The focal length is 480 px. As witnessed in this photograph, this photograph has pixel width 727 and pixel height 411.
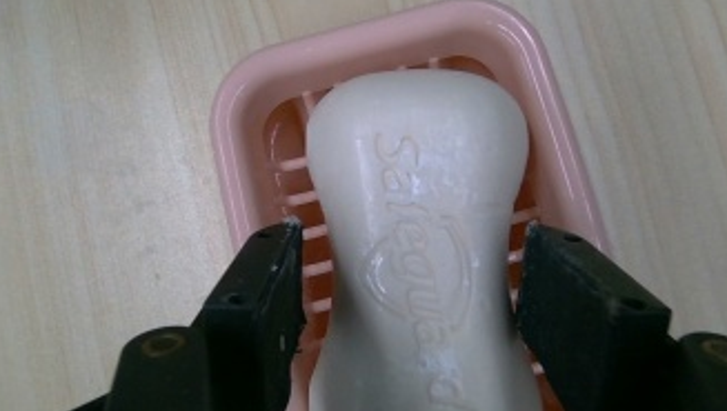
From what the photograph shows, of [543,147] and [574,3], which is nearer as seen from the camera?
[543,147]

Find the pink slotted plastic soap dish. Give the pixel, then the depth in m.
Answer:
(236, 112), 0.117 m

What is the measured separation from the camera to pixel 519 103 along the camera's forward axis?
11.7 cm

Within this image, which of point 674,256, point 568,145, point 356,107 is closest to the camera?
point 356,107

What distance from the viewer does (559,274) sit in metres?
0.080

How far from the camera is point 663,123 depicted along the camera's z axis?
0.144m

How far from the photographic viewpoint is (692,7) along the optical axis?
0.148 meters

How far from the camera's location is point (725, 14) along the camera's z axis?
0.147 m

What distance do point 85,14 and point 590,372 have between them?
0.178 m

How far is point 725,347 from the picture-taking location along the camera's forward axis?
64 millimetres

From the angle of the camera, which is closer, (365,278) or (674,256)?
(365,278)

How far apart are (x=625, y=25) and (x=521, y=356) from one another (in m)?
0.115

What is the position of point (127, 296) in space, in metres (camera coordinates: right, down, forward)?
(-0.073, 0.028, 0.148)

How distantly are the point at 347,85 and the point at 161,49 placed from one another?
0.305 feet

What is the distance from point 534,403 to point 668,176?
0.094m

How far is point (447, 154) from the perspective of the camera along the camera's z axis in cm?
8.7

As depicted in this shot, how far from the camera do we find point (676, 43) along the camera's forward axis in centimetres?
14.7

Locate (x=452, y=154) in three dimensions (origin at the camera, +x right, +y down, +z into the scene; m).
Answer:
(0.016, -0.009, 0.086)
